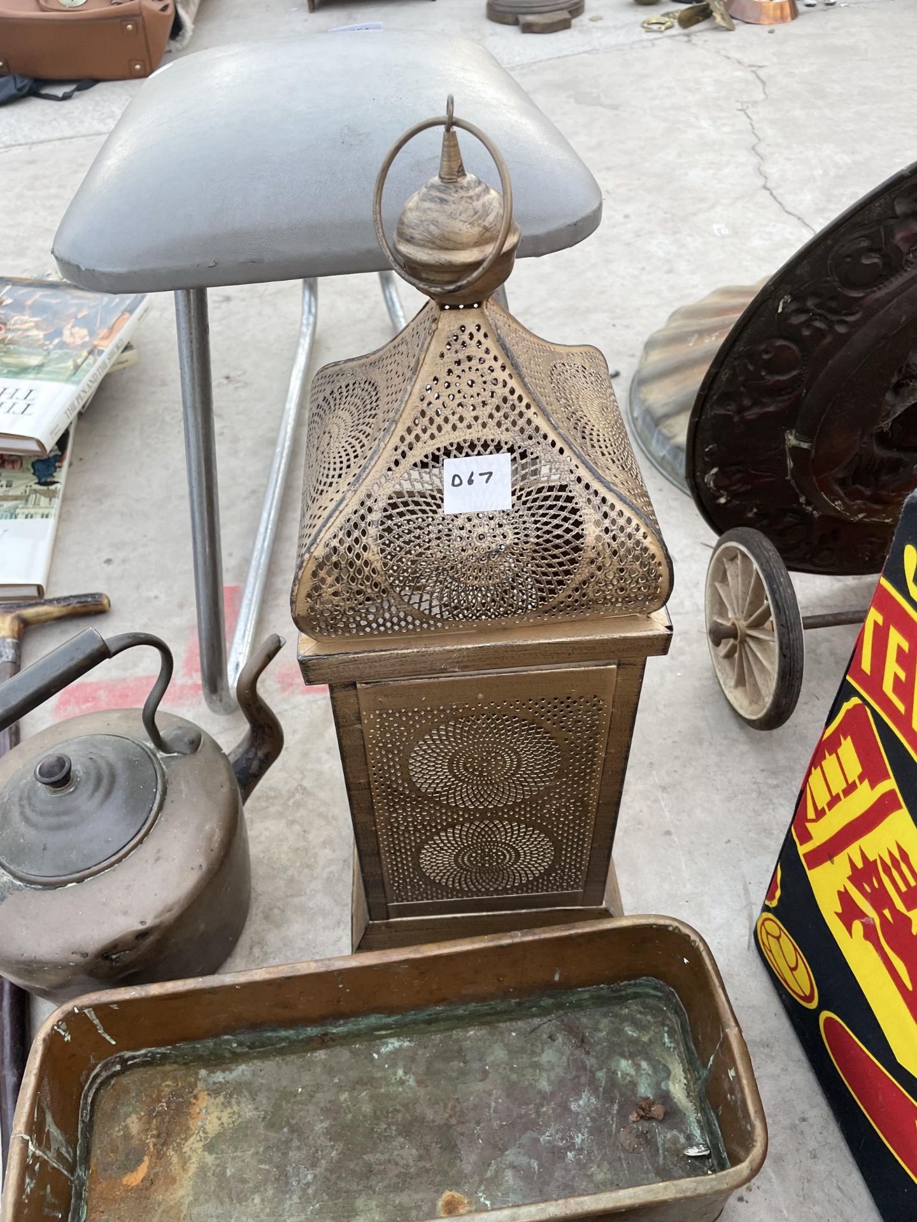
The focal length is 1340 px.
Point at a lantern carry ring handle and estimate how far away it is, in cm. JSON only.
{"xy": [505, 203], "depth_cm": 63.5}
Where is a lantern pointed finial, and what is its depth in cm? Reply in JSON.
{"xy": [453, 224], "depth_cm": 64.1}
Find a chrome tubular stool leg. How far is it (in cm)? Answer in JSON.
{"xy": [204, 490], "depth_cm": 103.7}
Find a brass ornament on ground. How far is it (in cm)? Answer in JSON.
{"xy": [476, 588], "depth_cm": 70.0}
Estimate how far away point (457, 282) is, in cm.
65.4
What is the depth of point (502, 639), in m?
0.712
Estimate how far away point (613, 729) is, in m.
0.782
